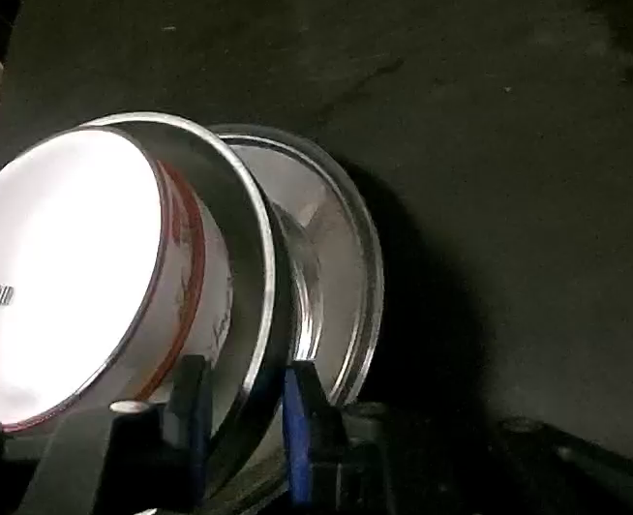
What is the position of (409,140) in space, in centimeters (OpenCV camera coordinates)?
(3.8, -4.7, 28.9)

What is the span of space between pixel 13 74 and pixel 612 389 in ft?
1.38

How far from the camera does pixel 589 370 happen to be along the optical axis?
21.7 cm

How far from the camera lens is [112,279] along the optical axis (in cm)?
15.2

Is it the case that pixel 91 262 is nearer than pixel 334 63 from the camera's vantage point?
Yes

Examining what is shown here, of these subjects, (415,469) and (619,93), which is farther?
(619,93)

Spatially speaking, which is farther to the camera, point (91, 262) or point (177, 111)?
point (177, 111)

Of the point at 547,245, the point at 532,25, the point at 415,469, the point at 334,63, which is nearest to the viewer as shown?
the point at 415,469

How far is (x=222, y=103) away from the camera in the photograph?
0.35m

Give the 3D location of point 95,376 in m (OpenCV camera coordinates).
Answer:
(-0.045, 0.025, 0.141)

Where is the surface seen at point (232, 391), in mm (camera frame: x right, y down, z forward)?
(-18, 30, 157)

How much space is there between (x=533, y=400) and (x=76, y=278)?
5.69 inches

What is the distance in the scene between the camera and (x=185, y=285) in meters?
0.15

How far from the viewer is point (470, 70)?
29.2 cm

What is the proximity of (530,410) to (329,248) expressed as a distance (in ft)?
0.27

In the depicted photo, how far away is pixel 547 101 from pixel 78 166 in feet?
0.60

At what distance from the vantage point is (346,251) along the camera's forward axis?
21.7cm

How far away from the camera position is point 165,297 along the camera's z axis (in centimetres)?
14.9

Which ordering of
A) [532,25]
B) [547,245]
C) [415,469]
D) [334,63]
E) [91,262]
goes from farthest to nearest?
1. [334,63]
2. [532,25]
3. [547,245]
4. [91,262]
5. [415,469]

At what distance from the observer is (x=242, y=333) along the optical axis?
161 mm

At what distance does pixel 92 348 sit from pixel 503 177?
17.3cm

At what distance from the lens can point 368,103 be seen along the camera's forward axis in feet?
1.01
